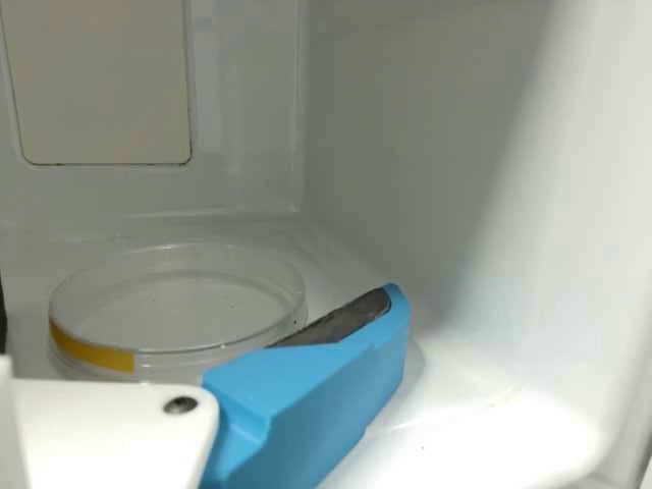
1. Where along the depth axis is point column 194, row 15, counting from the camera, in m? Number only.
0.292
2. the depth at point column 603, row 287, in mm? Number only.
131
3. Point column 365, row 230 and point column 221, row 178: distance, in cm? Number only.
12.6
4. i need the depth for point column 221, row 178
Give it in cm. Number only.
33.4
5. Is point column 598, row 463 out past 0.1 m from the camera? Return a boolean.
true
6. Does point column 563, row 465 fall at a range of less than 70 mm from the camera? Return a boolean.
false
